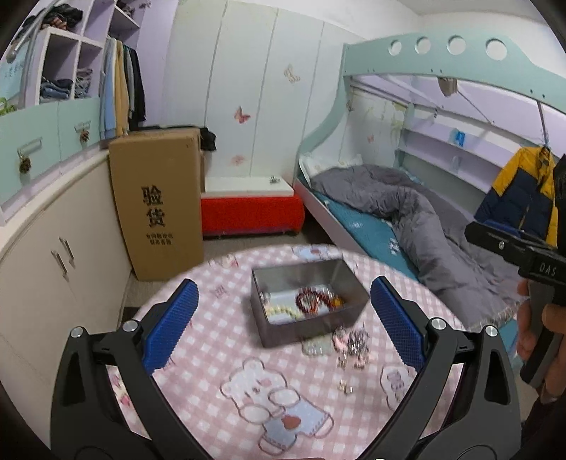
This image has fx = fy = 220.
1. At what distance from the camera does the spot at pixel <279, 212> appear (m)? Roughly is fine. Format: JSON
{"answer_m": 1.6}
2. How far back from the lens is the spot at pixel <354, 121> (m)? Roughly is fine. Format: JSON
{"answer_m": 1.8}
3. I want to know how far the spot at pixel <149, 172> is from the camera. (in m) Roughly is fine. Format: JSON
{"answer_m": 0.8}
